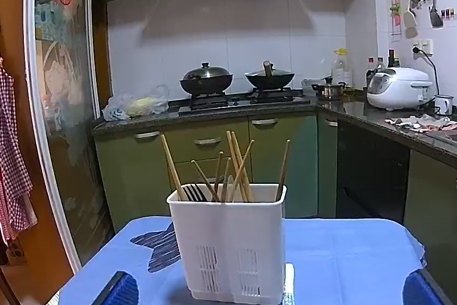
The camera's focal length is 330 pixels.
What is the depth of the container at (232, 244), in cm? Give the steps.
True size ≈ 13.7 cm
Edge pixels: (177, 242), (284, 244)
Apparent size = √((284 − 177)² + (244 − 242)²) = 107 px
Distance from the camera = focal length × true size / apparent size = 330 × 13.7 / 107 = 42.3 cm
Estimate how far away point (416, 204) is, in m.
1.011
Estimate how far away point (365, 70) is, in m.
2.059
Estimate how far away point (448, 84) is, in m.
1.419
